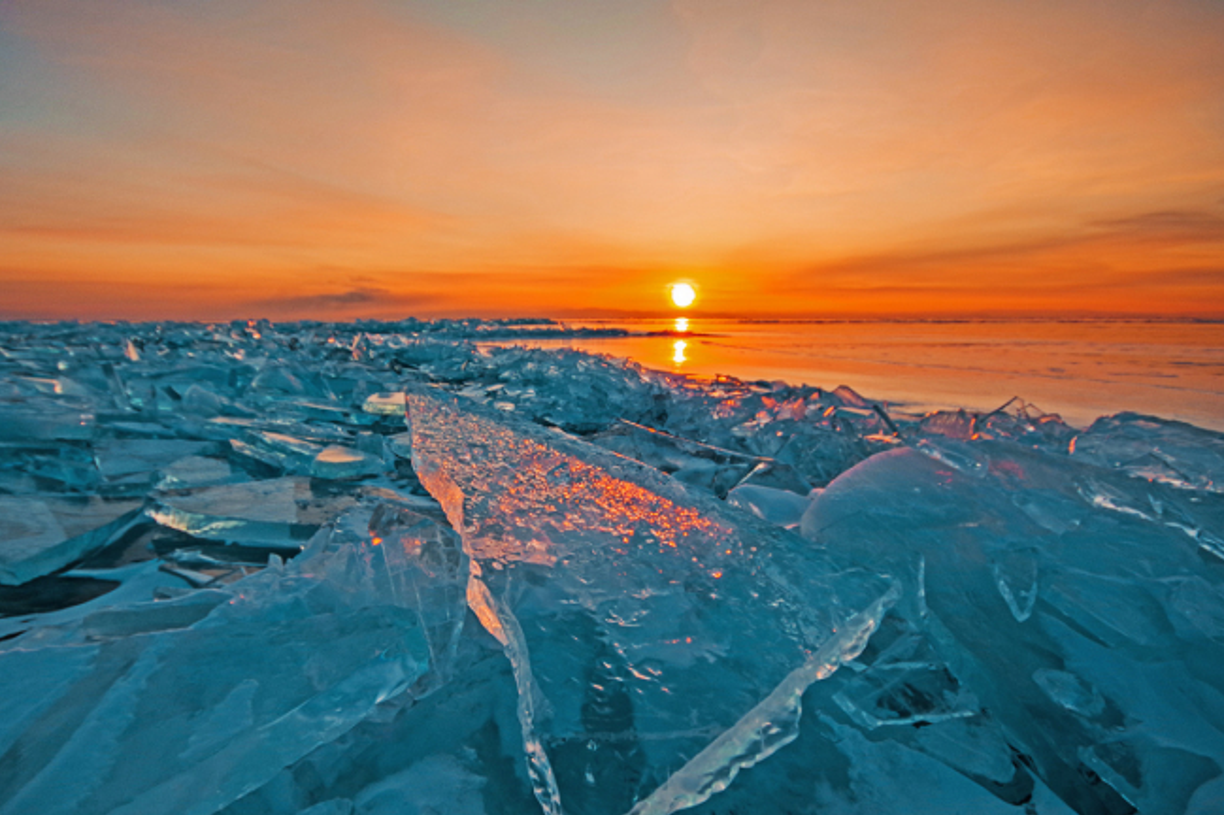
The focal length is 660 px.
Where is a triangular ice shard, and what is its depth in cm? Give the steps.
Position in the image: (634, 617)
Edge pixels: (415, 391), (762, 757)
Size in the image = sqrt((762 - 415)^2 + (757 - 391)^2) = 504 px
True size ≈ 70.0 cm
Distance from the camera = focal length * true size / size in the image = 660 * 70.0 / 504 = 91.7 cm
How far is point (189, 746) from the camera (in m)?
0.81
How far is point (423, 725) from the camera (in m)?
0.93
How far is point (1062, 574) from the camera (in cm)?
112.0
